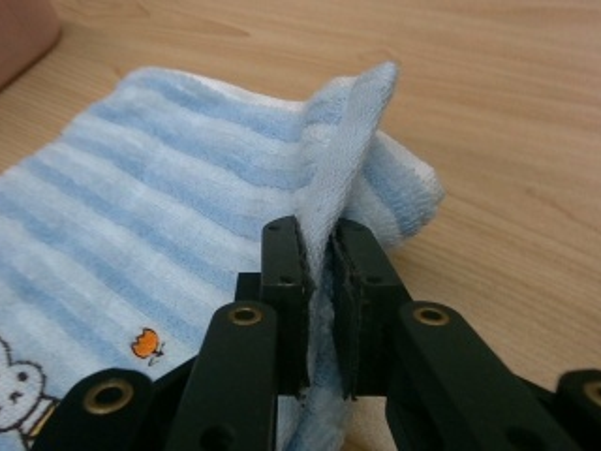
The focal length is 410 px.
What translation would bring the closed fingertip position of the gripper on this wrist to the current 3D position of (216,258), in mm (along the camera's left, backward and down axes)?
(27, -7, 1)

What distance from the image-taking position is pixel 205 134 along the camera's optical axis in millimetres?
157

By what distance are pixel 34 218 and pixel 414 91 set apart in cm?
16.2

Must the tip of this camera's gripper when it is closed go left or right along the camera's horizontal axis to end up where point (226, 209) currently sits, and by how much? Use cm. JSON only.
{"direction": "left", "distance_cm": 2.7}

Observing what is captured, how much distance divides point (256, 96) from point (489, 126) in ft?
0.316

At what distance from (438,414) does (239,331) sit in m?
0.032

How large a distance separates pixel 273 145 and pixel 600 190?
118 millimetres

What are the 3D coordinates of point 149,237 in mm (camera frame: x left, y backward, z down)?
(49, -129, 4)

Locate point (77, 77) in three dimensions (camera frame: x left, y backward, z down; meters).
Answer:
(0.120, -0.212, -0.080)

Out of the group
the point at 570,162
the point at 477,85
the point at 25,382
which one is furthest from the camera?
the point at 477,85

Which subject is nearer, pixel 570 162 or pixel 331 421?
pixel 331 421

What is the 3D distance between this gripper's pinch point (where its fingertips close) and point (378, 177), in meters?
0.032

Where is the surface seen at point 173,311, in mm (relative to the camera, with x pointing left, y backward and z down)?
(35, -109, 23)

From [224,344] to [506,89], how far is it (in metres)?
0.174

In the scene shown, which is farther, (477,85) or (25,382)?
(477,85)

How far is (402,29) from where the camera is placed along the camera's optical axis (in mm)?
211

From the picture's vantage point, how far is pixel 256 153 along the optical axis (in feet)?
0.486

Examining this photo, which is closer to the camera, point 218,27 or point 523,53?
point 523,53

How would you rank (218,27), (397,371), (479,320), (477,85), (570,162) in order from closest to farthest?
(397,371) < (479,320) < (570,162) < (477,85) < (218,27)

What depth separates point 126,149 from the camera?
157mm

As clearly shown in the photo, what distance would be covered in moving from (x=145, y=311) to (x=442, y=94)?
5.97 inches

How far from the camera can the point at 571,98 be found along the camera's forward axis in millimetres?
176

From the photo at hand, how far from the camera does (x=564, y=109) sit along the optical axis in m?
0.173

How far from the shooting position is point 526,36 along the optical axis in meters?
0.200

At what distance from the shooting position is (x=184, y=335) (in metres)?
0.102

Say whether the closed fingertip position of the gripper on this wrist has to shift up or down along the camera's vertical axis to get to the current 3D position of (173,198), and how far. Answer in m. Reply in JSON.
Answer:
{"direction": "up", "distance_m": 0.018}

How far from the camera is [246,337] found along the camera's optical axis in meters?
0.066
